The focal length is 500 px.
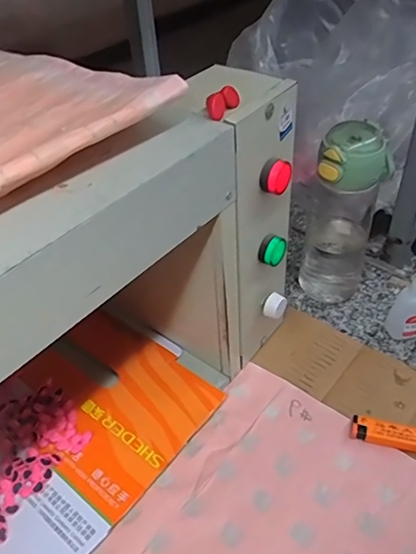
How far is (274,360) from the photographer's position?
54.8cm

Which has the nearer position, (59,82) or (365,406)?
(59,82)

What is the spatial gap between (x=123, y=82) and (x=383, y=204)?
0.450m

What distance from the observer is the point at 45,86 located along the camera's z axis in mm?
381

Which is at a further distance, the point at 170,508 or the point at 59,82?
the point at 170,508

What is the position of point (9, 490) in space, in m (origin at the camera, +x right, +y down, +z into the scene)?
(-0.175, 0.188, 0.434)

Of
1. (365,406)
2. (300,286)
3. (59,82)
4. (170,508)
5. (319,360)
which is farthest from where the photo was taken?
(300,286)

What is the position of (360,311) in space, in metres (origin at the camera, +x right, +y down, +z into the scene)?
(0.185, 0.042, 0.603)

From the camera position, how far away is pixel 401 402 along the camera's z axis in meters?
0.494

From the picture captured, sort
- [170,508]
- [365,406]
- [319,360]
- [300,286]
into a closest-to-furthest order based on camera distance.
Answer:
[170,508]
[365,406]
[319,360]
[300,286]

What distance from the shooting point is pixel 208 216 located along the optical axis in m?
0.374

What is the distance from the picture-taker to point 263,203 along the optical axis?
17.25 inches

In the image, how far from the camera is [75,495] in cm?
43.1

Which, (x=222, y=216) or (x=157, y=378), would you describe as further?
(x=157, y=378)

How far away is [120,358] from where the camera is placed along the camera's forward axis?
536 mm

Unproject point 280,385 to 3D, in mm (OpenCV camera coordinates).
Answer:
(76, 113, 517)

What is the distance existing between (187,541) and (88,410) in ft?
0.528

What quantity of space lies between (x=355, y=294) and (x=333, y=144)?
0.213m

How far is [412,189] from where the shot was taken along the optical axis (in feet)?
2.031

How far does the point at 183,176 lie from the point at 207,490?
279mm

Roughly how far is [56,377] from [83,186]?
0.279 m

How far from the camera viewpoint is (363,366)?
531 millimetres

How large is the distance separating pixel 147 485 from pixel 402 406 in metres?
0.260
